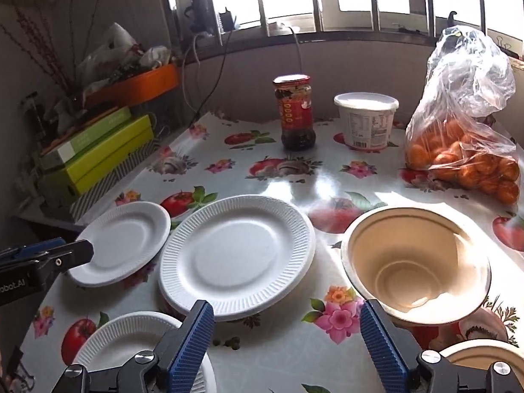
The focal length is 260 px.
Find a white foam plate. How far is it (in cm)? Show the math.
Location: (241, 252)
Endpoints: (164, 295), (308, 218)
Apparent size = √((308 - 164)² + (295 - 218)²) = 163 px
Physical size ≈ 17.3 cm
Depth = focal length · physical size / apparent size = 260 · 17.3 / 163 = 27.6 cm
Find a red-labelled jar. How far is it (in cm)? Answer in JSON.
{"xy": [293, 88], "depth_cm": 39.0}
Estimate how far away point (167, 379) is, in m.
0.07
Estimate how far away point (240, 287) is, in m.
0.25
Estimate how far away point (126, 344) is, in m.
0.21
